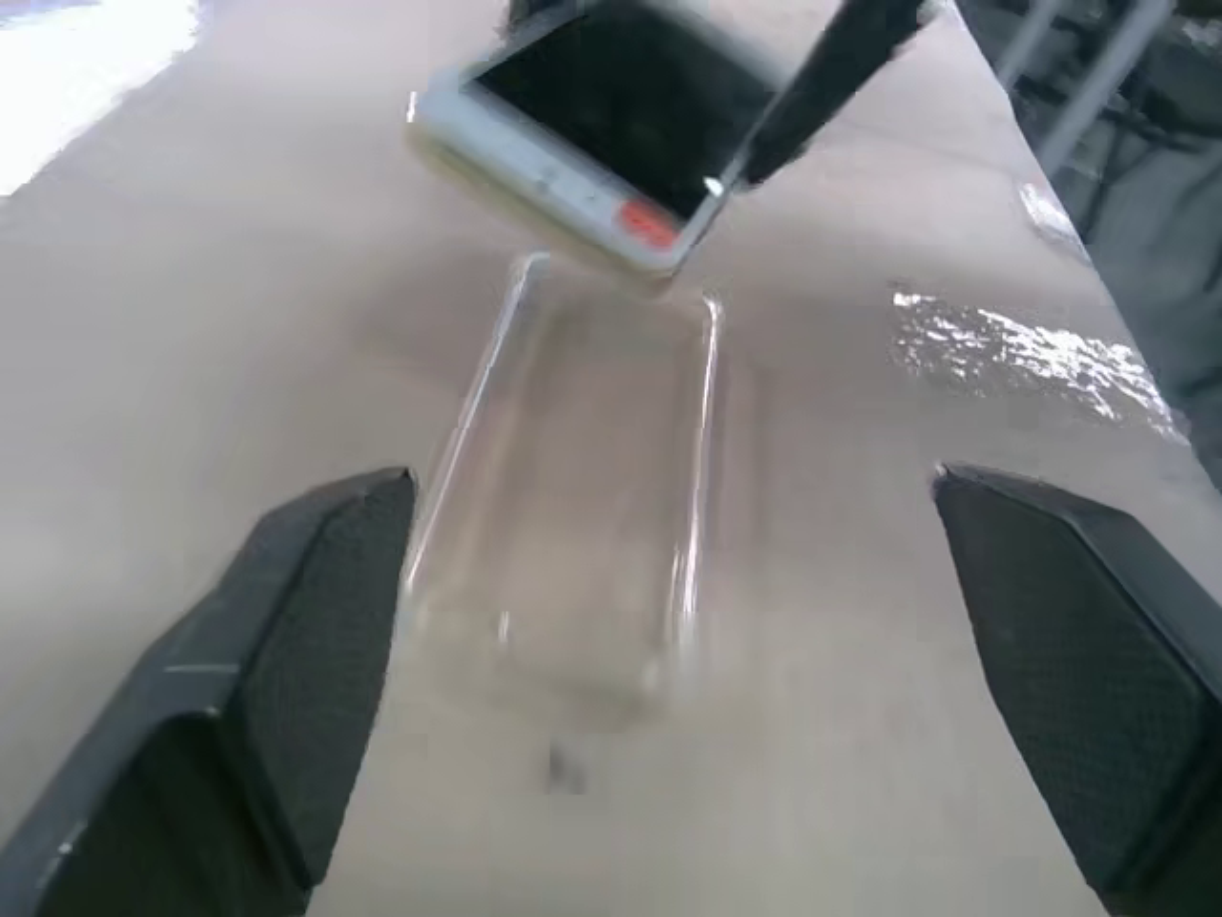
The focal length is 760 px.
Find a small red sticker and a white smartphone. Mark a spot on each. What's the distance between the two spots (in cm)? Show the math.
Small red sticker: at (642, 220), depth ≈ 16.5 cm
White smartphone: at (579, 138), depth ≈ 17.1 cm
Offset in the image plane ≈ 2.5 cm
Depth offset = 17.1 - 16.5 = 0.6 cm
Straight-line distance = √(offset in the image plane² + depth offset²) = √(2.5² + 0.6²) = 2.6 cm
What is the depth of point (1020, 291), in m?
0.267
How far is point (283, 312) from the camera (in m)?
0.190
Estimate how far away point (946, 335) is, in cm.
24.1
